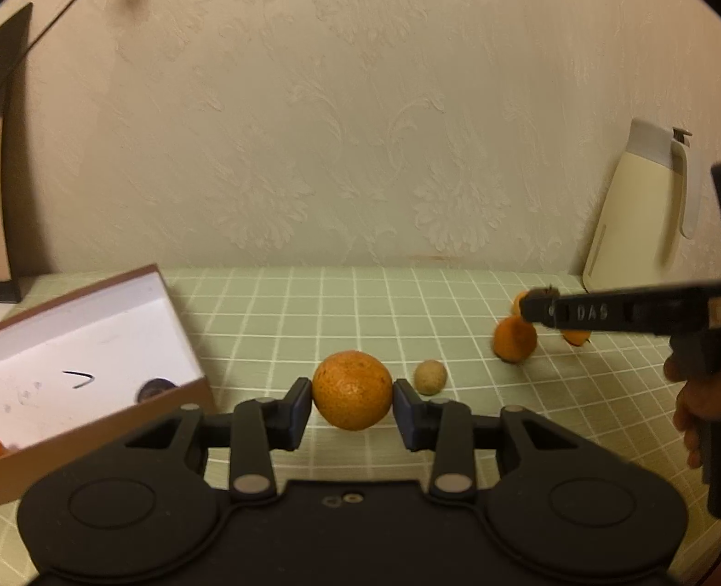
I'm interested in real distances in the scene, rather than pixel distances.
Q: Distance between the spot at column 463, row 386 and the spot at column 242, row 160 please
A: Roughly 35.0 cm in a straight line.
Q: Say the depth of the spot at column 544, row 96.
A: The depth is 35.1 cm.
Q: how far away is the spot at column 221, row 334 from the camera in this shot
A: Its depth is about 30.9 cm.
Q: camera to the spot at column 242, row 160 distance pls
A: Estimated at 37.9 cm.
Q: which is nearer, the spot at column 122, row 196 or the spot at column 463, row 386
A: The spot at column 463, row 386 is nearer the lens.
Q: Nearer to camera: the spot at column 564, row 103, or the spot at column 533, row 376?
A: The spot at column 533, row 376 is nearer.
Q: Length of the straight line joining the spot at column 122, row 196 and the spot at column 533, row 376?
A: Just about 54.1 cm.
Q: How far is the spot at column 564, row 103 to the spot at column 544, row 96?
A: My estimate is 3.7 cm.
